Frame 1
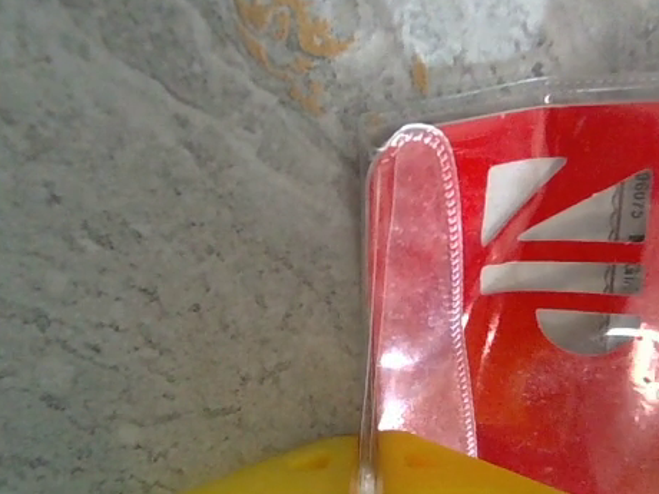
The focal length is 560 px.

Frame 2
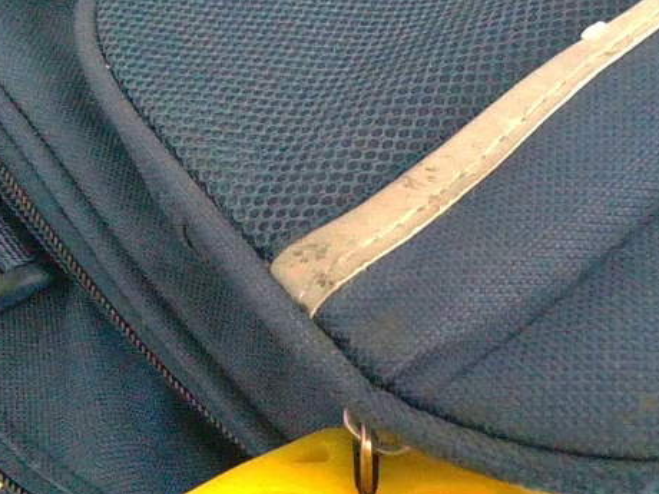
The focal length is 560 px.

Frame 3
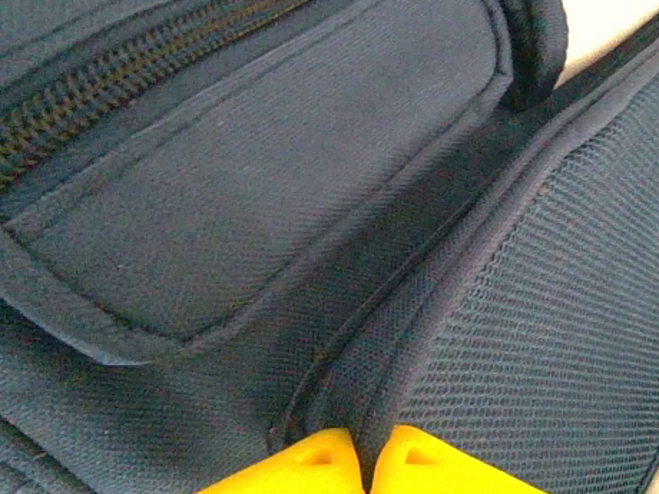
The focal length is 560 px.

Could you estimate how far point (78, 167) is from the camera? That's 9.0 centimeters.
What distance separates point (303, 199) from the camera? Point (303, 199) sits about 11.1 centimeters away.
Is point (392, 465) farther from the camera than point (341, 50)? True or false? false
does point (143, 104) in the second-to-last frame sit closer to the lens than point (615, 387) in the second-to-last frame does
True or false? false
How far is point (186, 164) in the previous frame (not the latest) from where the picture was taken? Somewhere near 9.4 centimeters.
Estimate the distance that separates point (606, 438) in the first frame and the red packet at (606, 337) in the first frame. Straight line: 2.1 centimeters.
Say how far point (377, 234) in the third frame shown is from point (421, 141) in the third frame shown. ~2.4 centimeters
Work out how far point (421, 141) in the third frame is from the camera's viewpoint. Looks like 12.7 centimeters.
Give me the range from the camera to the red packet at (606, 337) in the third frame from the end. It's roughly 8.6 centimeters from the lens.
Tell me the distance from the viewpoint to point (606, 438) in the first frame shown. Maybe 9.5 centimeters.
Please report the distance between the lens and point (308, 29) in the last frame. Maybe 11.1 centimeters.
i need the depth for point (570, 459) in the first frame Close to 9.6 centimeters.
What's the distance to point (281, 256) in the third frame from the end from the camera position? The camera is 7.3 centimeters from point (281, 256) in the third frame from the end.
